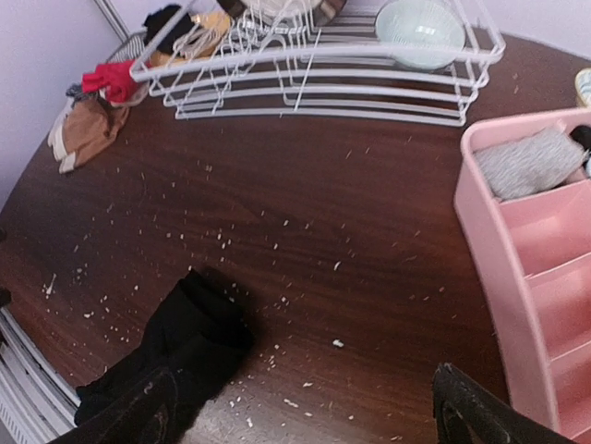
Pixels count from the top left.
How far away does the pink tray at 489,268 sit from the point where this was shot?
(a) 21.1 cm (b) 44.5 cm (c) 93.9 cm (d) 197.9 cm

a

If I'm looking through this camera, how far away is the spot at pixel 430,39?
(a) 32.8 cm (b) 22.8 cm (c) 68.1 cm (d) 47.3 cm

a

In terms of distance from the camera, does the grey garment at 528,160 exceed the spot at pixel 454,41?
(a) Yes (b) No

b

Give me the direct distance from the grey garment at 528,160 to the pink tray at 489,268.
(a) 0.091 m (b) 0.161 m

a

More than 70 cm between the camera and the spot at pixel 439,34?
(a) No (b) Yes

a

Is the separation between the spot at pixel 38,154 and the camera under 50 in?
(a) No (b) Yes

b

